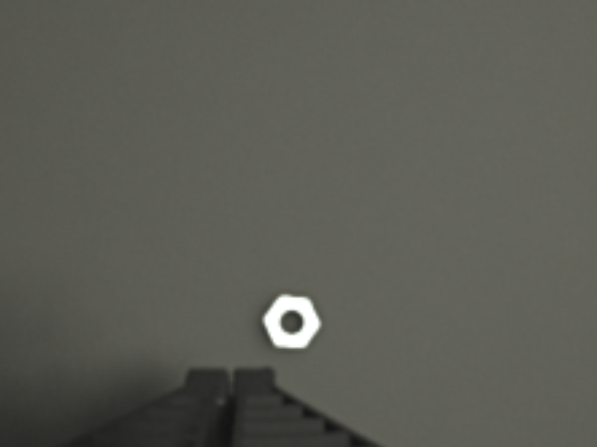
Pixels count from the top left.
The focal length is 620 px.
distance from camera to the point at column 103, row 215: 22 cm
camera range to the point at column 113, row 196: 22 cm
depth margin the point at column 584, row 156 over the nut @ column 303, row 330: 4 cm
the point at column 389, row 228 camera distance: 23 cm
the point at column 266, row 212 camera depth: 23 cm
direct distance the point at column 435, row 325–the nut @ column 303, row 330: 5 cm
distance from camera to the point at column 435, row 325: 23 cm
the point at column 103, row 266 distance to camera: 22 cm
